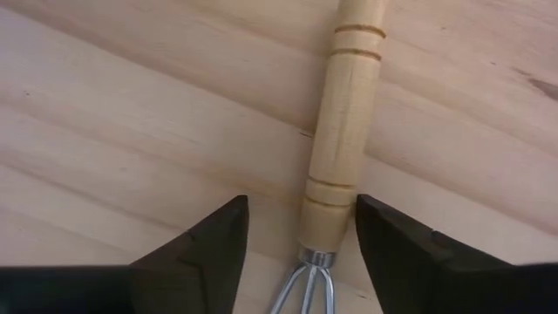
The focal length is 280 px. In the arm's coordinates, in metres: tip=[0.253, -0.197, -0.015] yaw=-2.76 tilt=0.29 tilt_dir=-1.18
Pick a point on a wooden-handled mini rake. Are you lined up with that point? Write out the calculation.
Wooden-handled mini rake: pixel (344, 131)
Spot straight below the gripper: (303, 207)
Offset right in the image: about 0.012 m
Offset up in the image: about 0.029 m
Image right, in the arm's axes = (cos(yaw), sin(yaw)) = (cos(-2.76), sin(-2.76)) = (-0.928, -0.372)
Image up, in the arm's axes = (-sin(yaw), cos(yaw)) = (0.372, -0.928)
Move = offset right * image right + offset up * image up = 0.012 * (-0.928, -0.372) + 0.029 * (0.372, -0.928) = (0.000, -0.031) m
Goal = tip + move = (0.253, -0.197) + (0.000, -0.031) = (0.253, -0.228) m
Distance to move = sqrt(0.000^2 + (-0.031)^2) = 0.031 m
Lined up (within 0.02 m)? 0.031 >= 0.02, so no
